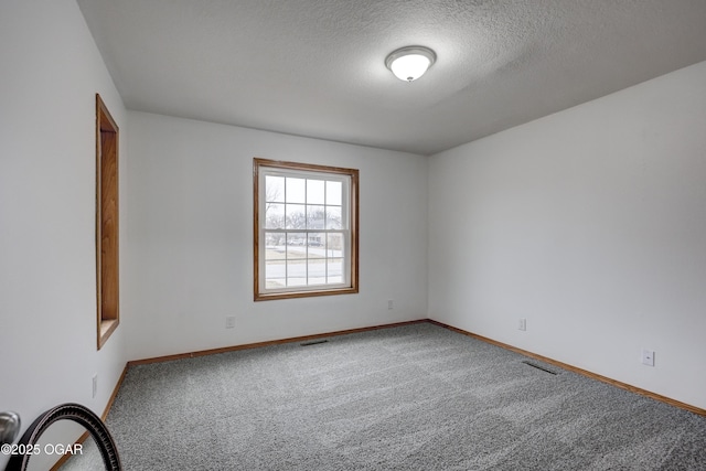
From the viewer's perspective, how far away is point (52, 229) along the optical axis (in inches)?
60.9

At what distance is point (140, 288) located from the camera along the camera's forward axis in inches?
130

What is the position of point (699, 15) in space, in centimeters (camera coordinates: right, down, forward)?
(190, -120, 187)

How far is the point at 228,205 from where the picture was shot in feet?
12.2

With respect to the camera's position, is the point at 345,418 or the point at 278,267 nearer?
the point at 345,418

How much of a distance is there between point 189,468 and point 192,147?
2.88m

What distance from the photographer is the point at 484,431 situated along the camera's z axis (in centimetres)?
216

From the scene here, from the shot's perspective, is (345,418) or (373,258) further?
(373,258)

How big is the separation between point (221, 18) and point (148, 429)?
8.37ft

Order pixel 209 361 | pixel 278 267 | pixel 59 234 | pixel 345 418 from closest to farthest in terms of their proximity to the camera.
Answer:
1. pixel 59 234
2. pixel 345 418
3. pixel 209 361
4. pixel 278 267

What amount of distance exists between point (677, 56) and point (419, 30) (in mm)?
1823

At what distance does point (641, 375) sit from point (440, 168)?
10.3 ft

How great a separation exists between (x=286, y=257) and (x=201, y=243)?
3.20 ft

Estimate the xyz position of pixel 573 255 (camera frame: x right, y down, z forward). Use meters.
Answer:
(2.07, 0.19, 3.20)

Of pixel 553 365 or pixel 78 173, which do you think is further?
pixel 553 365

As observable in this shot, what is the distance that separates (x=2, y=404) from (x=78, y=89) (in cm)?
158

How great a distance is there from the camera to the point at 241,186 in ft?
12.4

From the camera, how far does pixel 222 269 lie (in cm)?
367

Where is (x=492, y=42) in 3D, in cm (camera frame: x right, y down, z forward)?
(87, -121, 213)

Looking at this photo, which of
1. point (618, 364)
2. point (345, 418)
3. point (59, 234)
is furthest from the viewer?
point (618, 364)

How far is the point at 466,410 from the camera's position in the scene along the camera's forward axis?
7.97 feet

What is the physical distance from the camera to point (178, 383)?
288 centimetres

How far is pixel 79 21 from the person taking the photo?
1854 mm
